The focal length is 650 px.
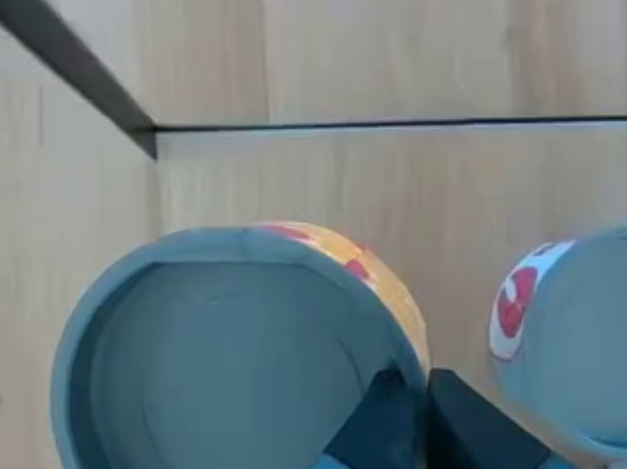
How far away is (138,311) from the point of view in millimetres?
120

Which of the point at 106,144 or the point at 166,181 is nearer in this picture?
the point at 166,181

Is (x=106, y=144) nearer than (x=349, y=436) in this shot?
No

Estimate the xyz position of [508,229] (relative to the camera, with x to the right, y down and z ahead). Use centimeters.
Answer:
(6.3, -0.2, 20.5)

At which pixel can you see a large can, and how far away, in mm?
[231,392], 120 mm

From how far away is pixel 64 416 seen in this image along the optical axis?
0.115 metres

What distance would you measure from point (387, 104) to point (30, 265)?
146 millimetres

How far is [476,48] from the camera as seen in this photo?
253 mm

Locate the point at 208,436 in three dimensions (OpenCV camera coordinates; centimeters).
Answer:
(-2.0, 3.8, 12.0)

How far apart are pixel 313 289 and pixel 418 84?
155 mm

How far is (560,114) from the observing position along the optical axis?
0.829 feet

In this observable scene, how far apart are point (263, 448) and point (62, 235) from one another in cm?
15.5

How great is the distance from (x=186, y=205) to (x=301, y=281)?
0.094 meters

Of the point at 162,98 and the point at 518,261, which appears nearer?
the point at 518,261

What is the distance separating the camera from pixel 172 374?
0.121 m

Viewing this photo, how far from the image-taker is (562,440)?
0.627 ft

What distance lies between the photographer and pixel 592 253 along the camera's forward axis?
0.569ft

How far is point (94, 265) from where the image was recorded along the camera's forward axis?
0.244m
